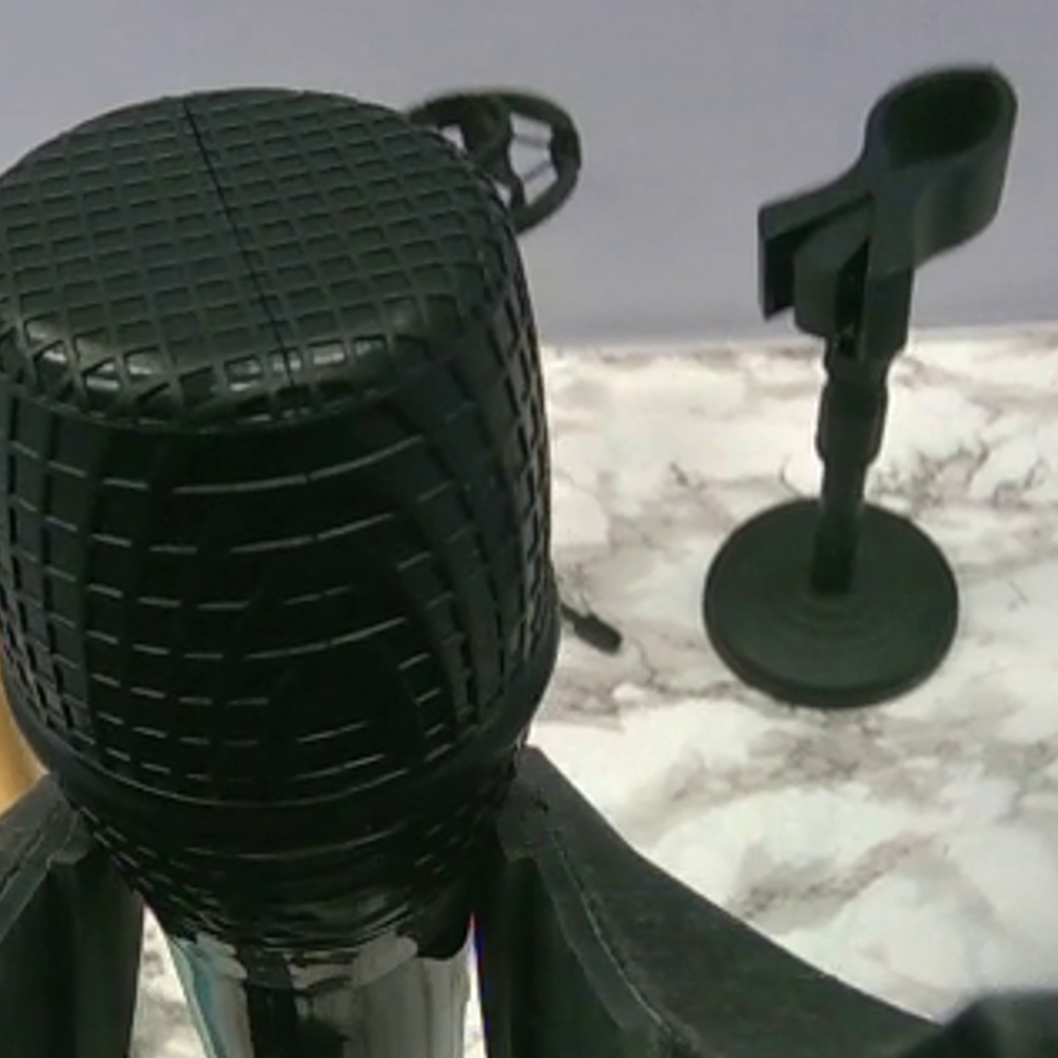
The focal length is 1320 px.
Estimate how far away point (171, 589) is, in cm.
8.6
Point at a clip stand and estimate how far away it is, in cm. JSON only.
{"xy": [829, 592], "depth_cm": 58.0}
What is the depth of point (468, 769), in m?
0.104
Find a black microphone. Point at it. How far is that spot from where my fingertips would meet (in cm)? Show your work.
Where the fingertips would meet: pixel (312, 781), depth ≈ 14.9 cm
Black microphone: pixel (248, 382), depth ≈ 8.0 cm
Forward = object depth - fingertip depth = 8.0 - 14.9 = -6.9 cm
Right of the fingertips ≈ -0.1 cm
Down from the fingertips ≈ -3.3 cm
Distance = √(forward² + right² + down²) = √((-6.9)² + (-0.1)² + (-3.3)²) = 7.6 cm
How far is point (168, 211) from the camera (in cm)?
9.0
